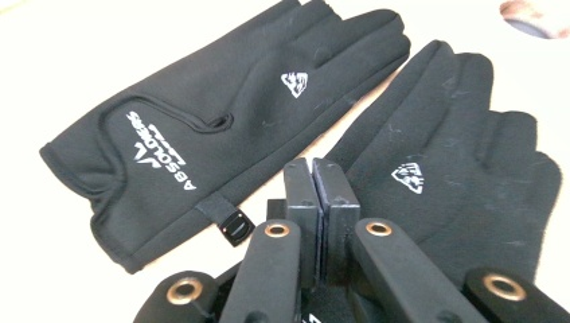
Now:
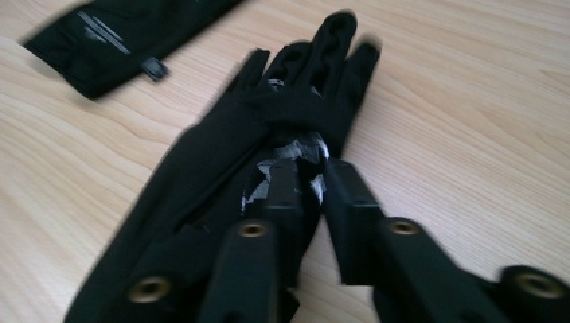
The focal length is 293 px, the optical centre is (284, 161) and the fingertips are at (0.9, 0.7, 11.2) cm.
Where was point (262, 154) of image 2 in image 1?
out of view
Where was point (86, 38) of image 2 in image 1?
[136, 164]
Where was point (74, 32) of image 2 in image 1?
[119, 153]
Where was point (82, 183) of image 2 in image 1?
out of view
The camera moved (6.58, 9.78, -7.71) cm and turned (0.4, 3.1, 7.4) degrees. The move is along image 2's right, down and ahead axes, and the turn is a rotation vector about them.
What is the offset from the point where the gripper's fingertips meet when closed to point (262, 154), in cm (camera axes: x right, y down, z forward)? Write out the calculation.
Match in image 1: out of view, so can't triangulate
Depth ~ 13.7 cm
Right of the camera = (x - centre x) * depth / focal length = (262 - 284) * 13.7 / 293 = -1.0 cm
Down from the camera = (y - centre y) * depth / focal length = (154 - 161) * 13.7 / 293 = -0.3 cm
Offset = (right, down, depth) - fingertips = (-1.0, -0.3, 13.7) - (0.9, 0.7, 11.2) = (-1.9, -1.0, 2.5) cm
Would closing now pinch that exact spot? no
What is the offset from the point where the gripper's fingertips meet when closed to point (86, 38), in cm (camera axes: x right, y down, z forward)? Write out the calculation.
Match in image 1: (136, 164)
Lens distortion: small
Without the rotation = (136, 164) rotated by (-0.4, -3.1, -7.4) degrees = (117, 187)
Shift in y = 187 - 38 = 149 px
Pixels from centre = 187 - 161 = 26 px
Depth = (focal length * move down - pixels from centre * move ahead) / shift = (293 * 9.78 - 26 * (-7.71)) / 149 = (2865.54 - (-200.46)) / 149 = 3066 / 149 = 20.6 cm
Right of the camera ~ -14.1 cm
Down from the camera ~ -8.7 cm
Offset = (right, down, depth) - fingertips = (-14.1, -8.7, 20.6) - (0.9, 0.7, 11.2) = (-15.0, -9.4, 9.4) cm
Would closing now pinch that exact spot? no
